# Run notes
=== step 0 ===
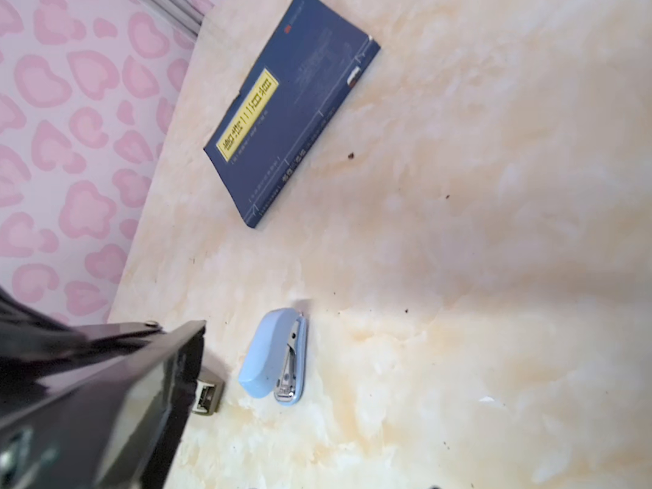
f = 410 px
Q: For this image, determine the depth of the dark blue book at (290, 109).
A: 39.3 cm.
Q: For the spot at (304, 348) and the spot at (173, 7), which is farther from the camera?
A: The spot at (173, 7).
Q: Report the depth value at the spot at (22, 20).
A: 65.1 cm.
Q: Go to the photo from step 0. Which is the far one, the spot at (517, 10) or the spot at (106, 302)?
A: The spot at (106, 302).
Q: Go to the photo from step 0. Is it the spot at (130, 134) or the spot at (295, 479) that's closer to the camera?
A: The spot at (295, 479).
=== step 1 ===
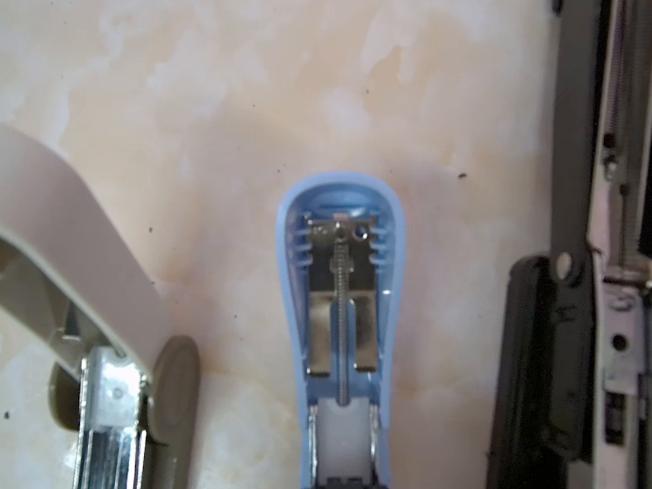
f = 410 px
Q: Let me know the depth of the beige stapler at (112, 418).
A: 10.0 cm.
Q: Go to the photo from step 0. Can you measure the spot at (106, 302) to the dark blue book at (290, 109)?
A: 50.4 cm.
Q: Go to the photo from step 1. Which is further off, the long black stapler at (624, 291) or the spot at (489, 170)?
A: The spot at (489, 170).
